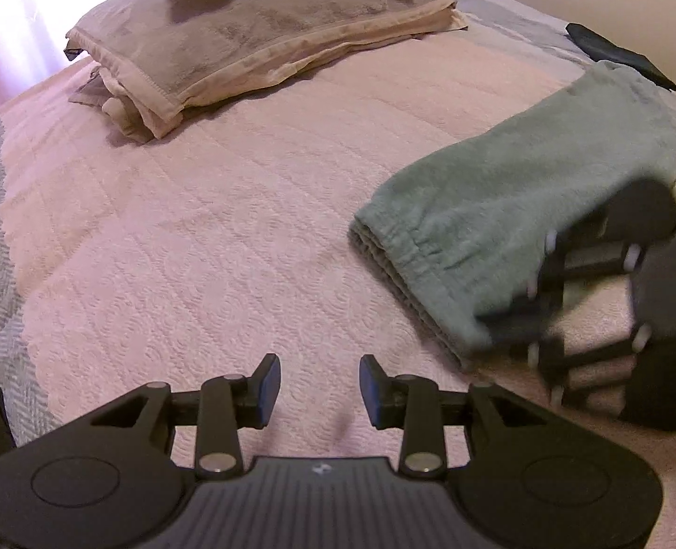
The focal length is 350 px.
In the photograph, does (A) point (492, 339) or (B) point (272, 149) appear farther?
(B) point (272, 149)

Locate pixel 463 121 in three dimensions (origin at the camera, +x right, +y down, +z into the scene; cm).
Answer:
(15.4, -18.8, 38.0)

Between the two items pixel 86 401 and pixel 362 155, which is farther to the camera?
pixel 362 155

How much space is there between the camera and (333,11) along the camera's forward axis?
412 millimetres

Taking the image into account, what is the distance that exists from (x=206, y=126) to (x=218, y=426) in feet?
1.25

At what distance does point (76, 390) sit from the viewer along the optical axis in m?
0.19

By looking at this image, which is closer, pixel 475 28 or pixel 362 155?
pixel 362 155

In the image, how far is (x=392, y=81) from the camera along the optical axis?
1.437ft

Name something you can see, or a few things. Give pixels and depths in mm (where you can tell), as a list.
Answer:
- pink bedspread [218,224]: 278 mm
- green pants [510,200]

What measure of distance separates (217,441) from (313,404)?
13.7cm

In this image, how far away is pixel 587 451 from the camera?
0.06 meters

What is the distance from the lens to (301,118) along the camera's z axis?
376 millimetres

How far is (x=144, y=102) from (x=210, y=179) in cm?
12.9

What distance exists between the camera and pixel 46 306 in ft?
0.74

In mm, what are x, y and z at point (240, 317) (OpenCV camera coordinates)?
(-66, 29, 229)

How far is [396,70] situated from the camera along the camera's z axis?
1.515ft

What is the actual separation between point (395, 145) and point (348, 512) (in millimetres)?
347

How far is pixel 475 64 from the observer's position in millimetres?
499
